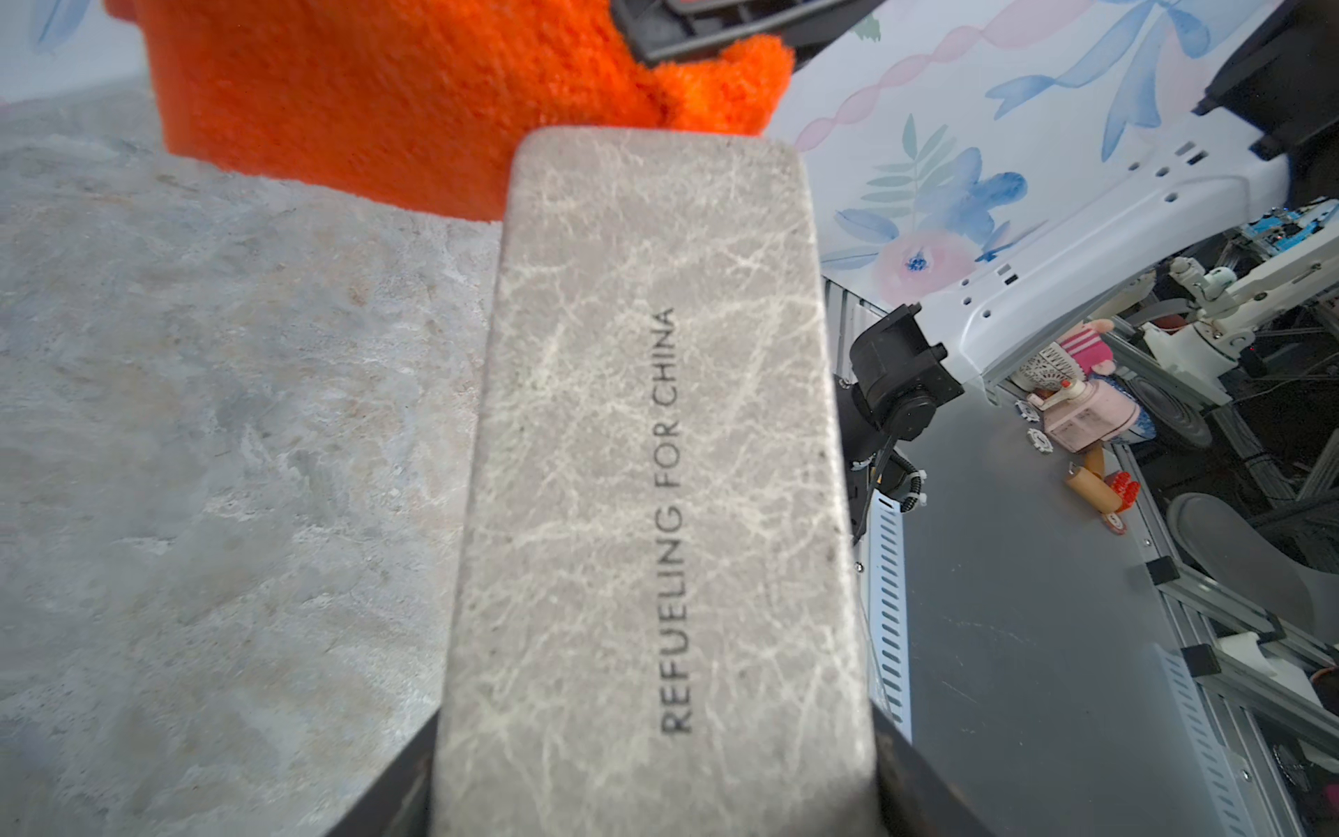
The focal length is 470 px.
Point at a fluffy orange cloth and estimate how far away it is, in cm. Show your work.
Location: (388, 100)
Opposite edges: (160, 109), (773, 109)
Apparent size = 773 - 160 = 613 px
True size ≈ 14.4 cm
Distance from the camera = focal length × true size / apparent size = 470 × 14.4 / 613 = 11.0 cm
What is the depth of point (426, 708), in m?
0.27
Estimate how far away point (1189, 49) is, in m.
0.46
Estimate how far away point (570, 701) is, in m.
0.07
